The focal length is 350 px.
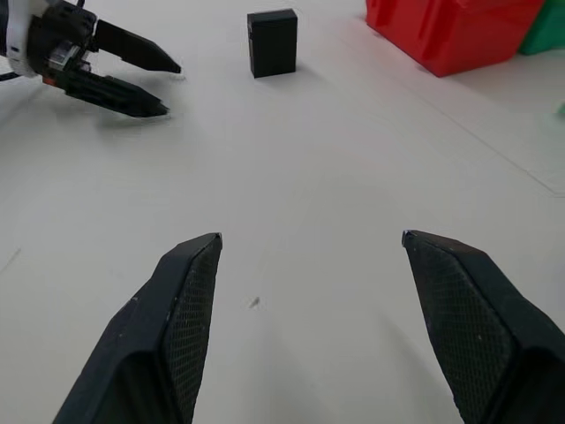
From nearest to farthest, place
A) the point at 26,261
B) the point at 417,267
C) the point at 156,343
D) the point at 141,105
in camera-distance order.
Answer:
the point at 156,343
the point at 417,267
the point at 26,261
the point at 141,105

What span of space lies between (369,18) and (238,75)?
19.0 centimetres

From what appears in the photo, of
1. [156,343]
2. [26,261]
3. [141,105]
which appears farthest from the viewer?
[141,105]

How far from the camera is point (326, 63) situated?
1.213 feet

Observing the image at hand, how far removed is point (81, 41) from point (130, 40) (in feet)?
0.158

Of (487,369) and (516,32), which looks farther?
(516,32)

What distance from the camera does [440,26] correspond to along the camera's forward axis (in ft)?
1.059

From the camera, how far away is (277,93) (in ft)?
1.091

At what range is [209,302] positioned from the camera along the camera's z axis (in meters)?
0.087

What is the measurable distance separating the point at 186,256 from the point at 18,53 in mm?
286

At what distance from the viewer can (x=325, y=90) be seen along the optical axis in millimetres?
336

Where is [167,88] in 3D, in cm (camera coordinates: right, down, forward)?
(-10.7, -11.9, 33.6)

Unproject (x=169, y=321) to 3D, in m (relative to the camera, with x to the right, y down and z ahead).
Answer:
(-0.019, 0.020, 0.062)

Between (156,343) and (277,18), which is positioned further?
(277,18)

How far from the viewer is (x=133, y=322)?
62 mm

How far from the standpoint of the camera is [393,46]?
396 millimetres

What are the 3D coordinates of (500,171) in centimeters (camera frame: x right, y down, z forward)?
(16.6, -3.0, 25.8)

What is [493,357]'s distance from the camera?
2.43 inches

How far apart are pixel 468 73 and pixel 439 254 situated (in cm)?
35.3

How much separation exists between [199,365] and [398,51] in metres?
0.407

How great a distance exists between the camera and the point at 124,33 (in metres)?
0.307

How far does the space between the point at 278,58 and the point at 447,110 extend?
16.6 centimetres

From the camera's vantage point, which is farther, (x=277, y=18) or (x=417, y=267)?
(x=277, y=18)
